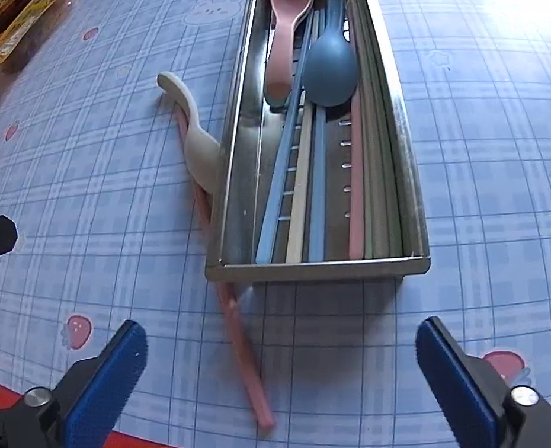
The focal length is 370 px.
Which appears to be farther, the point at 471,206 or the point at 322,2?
the point at 322,2

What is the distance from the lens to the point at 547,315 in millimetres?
145

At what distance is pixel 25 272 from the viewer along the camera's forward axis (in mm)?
247

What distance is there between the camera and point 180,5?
0.343m

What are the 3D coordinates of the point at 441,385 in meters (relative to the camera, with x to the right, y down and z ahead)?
(0.046, 0.045, 0.086)

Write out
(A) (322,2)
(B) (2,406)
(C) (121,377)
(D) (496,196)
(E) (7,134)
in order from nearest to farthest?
(C) (121,377)
(D) (496,196)
(B) (2,406)
(A) (322,2)
(E) (7,134)

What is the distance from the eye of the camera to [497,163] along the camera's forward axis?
0.606ft

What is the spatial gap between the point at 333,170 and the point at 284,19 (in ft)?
0.440

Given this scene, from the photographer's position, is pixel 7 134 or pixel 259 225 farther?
pixel 7 134

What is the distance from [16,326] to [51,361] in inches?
2.14

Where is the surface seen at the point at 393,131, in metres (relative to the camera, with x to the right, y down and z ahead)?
(0.061, -0.048, 0.176)

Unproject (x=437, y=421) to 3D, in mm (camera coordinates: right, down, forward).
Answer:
(77, 94, 143)

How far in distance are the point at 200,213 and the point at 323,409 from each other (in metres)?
0.132

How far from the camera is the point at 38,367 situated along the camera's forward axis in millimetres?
209

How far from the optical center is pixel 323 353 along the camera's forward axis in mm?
171

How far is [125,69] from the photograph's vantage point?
315 millimetres

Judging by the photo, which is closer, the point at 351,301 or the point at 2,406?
the point at 351,301

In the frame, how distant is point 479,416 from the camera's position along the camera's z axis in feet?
0.211

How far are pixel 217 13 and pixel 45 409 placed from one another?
35.3cm

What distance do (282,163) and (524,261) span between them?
0.492ft

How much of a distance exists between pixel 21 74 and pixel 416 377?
0.587 meters

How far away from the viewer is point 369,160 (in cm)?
19.8

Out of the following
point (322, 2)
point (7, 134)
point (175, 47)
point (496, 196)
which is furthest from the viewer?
point (7, 134)
